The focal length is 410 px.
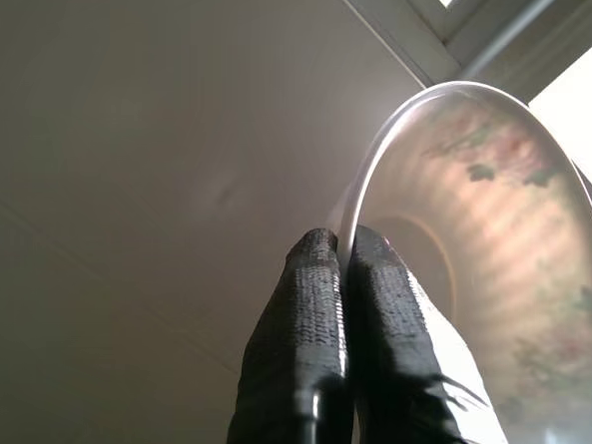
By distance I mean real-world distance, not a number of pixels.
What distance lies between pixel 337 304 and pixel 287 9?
0.199 meters

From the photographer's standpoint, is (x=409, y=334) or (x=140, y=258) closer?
(x=409, y=334)

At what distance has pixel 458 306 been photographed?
17.8 centimetres

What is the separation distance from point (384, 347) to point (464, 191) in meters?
0.120

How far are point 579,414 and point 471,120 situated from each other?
0.405ft

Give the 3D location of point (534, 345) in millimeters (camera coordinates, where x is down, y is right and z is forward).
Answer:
(52, 101, 168)

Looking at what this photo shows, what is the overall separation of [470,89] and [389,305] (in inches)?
3.64

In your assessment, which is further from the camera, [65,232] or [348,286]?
[65,232]

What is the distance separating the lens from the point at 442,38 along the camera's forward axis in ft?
0.999

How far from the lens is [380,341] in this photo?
6.1 cm

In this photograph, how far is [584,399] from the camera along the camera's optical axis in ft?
0.523

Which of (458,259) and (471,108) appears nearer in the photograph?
(471,108)

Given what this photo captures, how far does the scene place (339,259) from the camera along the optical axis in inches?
3.22

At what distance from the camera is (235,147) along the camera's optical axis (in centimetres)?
25.1

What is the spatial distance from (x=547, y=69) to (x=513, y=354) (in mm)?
248

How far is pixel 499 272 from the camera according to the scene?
6.91 inches

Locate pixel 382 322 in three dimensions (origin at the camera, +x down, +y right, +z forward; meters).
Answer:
(0.016, 0.014, 0.063)

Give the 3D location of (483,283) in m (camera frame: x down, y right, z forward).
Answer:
(0.027, 0.083, 0.177)

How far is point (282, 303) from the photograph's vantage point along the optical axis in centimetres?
6.7

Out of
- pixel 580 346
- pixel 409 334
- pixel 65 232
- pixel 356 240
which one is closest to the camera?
pixel 409 334

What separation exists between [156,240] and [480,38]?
0.928ft

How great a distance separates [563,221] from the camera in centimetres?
16.9

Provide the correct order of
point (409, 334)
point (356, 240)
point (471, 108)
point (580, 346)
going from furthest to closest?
point (580, 346)
point (471, 108)
point (356, 240)
point (409, 334)
